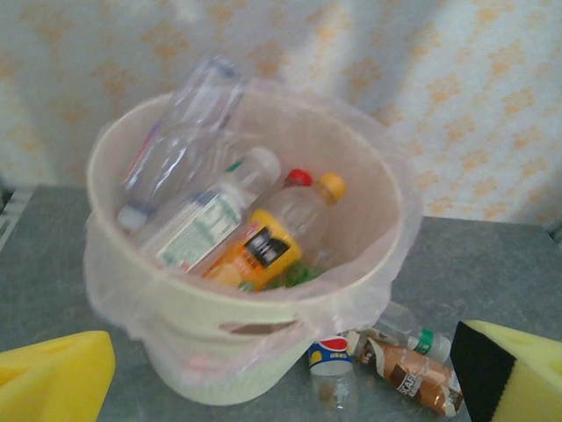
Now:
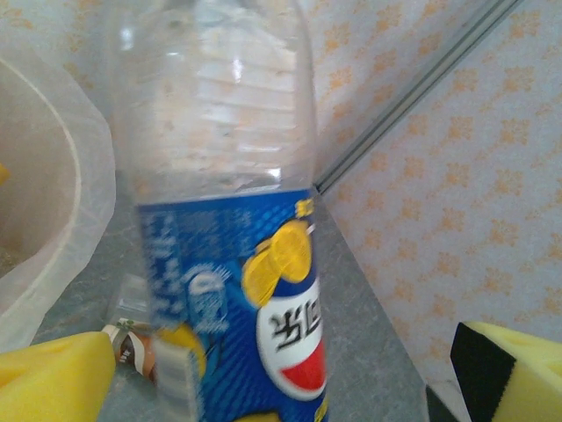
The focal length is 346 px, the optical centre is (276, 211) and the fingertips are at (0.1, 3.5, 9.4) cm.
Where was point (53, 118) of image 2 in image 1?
[373, 155]
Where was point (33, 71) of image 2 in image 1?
[359, 128]
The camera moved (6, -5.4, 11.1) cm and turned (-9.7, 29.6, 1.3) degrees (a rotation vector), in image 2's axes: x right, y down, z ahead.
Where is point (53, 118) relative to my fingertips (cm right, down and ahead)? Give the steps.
Same point in image 1: (373, 155)
Lens distortion: small
Without the rotation = (373, 155) rotated by (9.7, -29.6, -1.3) degrees = (188, 92)
Disparity in x = 188 − 53 = 135 px
Pixels from centre = 188 − 276 = -88 px
Depth = (focal length × move right − pixels from centre × move ahead) / disparity = (346 × 6 − (-88) × 11.1) / 135 = (2076 − (-976.8)) / 135 = 3052.8 / 135 = 22.6 cm
Right of the camera ≈ -14.7 cm
Down from the camera ≈ -6.2 cm
Offset = (right, down, depth) − fingertips = (-14.7, -6.2, 22.6) − (0.1, 3.5, 9.4) = (-14.8, -9.7, 13.2) cm
Between the fingers? no
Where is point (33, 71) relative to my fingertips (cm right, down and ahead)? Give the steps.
Same point in image 1: (359, 128)
Lens distortion: small
Without the rotation = (359, 128) rotated by (9.7, -29.6, -1.3) degrees = (172, 60)
Disparity in x = 172 − 33 = 139 px
Pixels from centre = 172 − 276 = -104 px
Depth = (focal length × move right − pixels from centre × move ahead) / disparity = (346 × 6 − (-104) × 11.1) / 139 = (2076 − (-1154.4)) / 139 = 3230.4 / 139 = 23.2 cm
Right of the camera ≈ -16.5 cm
Down from the camera ≈ -9.5 cm
Offset = (right, down, depth) − fingertips = (-16.5, -9.5, 23.2) − (0.1, 3.5, 9.4) = (-16.6, -13.0, 13.8) cm
Between the fingers? no
